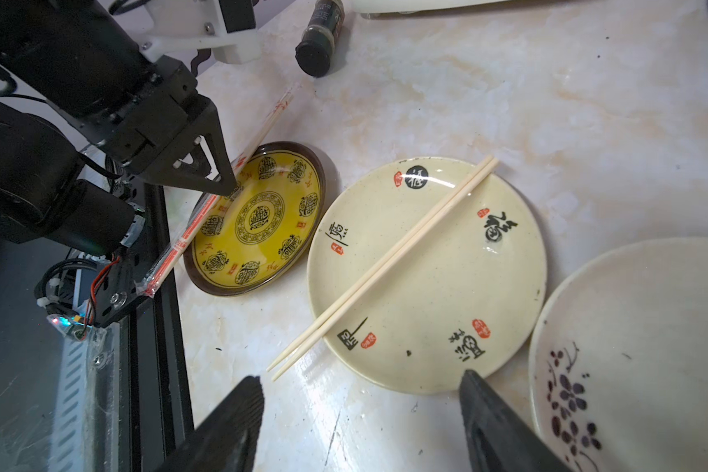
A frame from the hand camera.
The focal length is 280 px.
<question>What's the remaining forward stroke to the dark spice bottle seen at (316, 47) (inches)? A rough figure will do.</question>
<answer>About 12 in</answer>
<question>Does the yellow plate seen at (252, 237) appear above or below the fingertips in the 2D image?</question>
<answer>Above</answer>
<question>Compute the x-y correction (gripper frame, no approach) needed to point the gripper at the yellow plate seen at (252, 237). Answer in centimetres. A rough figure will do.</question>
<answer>10 cm to the left and 3 cm down</answer>
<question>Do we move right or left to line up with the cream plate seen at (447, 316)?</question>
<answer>Right</answer>
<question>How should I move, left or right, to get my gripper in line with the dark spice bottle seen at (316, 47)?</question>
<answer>Left</answer>
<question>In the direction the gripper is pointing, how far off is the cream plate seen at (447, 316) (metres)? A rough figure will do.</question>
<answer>About 0.07 m</answer>
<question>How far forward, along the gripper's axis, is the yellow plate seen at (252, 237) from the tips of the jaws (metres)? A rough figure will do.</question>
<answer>About 0.17 m</answer>
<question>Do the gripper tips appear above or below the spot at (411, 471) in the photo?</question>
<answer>Above</answer>
